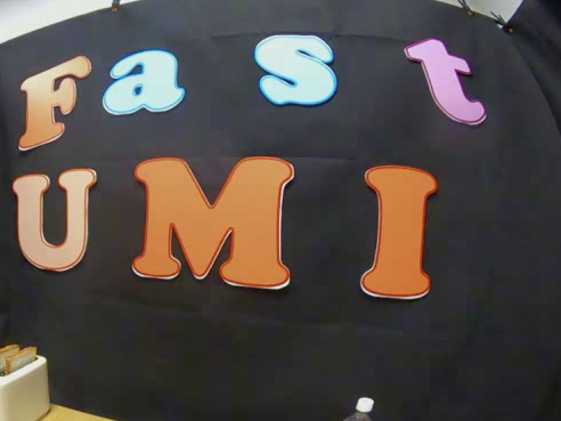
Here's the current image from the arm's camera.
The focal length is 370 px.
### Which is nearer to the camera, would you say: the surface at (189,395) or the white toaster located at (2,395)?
The white toaster located at (2,395) is the nearer one.

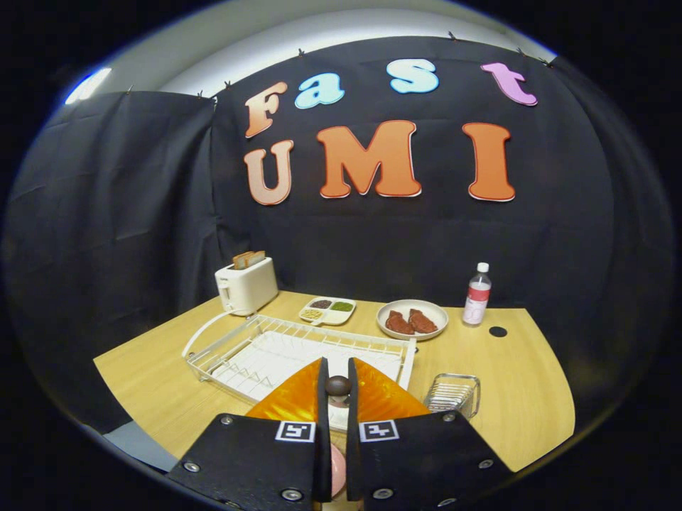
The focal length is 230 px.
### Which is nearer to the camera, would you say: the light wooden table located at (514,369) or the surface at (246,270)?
The light wooden table located at (514,369) is the nearer one.

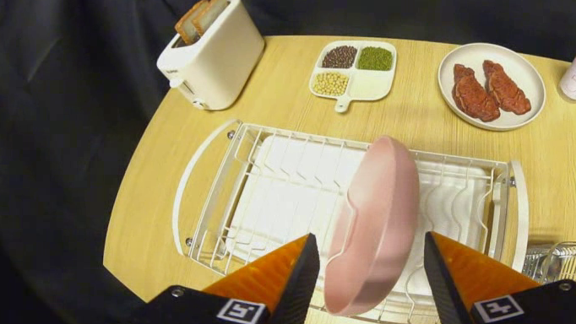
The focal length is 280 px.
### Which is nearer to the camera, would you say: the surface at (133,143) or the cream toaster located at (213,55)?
The cream toaster located at (213,55) is the nearer one.

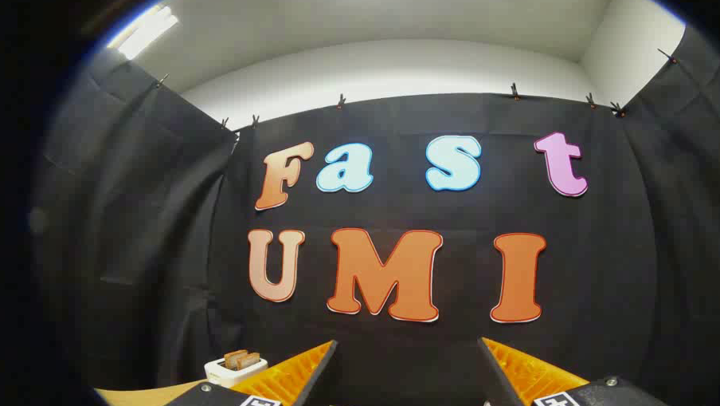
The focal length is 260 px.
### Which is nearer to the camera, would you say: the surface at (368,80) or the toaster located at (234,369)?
The toaster located at (234,369) is the nearer one.

